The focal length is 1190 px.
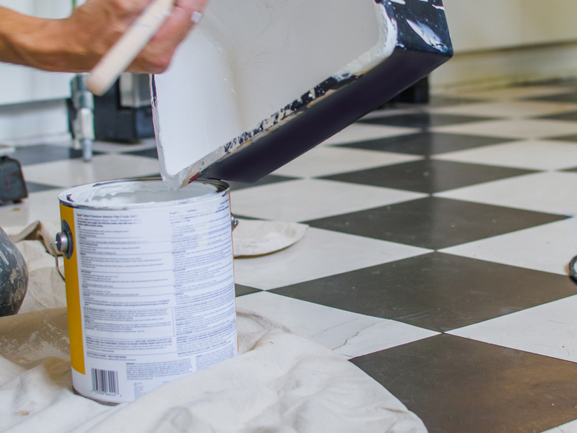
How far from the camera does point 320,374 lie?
92 cm

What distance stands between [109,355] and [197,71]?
11.4 inches

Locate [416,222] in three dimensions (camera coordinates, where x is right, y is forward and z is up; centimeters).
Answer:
(17, 156, -1)

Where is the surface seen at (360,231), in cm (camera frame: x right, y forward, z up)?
(9, 152, -2)

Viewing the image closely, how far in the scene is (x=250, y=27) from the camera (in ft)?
3.29

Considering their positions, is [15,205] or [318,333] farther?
[15,205]

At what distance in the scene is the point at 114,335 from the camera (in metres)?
0.89

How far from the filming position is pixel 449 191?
1754 millimetres

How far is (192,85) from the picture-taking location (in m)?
1.06

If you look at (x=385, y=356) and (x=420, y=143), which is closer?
(x=385, y=356)

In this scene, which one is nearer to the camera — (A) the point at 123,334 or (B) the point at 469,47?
(A) the point at 123,334

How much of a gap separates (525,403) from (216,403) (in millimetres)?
231

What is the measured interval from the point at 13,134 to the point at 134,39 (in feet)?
5.87

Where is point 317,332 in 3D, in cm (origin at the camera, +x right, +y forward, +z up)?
(3, 109, -11)

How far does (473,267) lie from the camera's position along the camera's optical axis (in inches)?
51.5

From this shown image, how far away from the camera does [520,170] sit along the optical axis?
1903 millimetres

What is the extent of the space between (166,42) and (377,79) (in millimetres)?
154

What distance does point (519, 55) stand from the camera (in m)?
3.45

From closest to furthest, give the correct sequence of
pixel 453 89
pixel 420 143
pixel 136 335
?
pixel 136 335 → pixel 420 143 → pixel 453 89

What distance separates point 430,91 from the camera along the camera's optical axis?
309 cm

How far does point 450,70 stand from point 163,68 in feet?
8.38

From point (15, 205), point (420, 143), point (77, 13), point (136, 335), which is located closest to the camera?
point (77, 13)

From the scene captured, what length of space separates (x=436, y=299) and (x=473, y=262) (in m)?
0.16
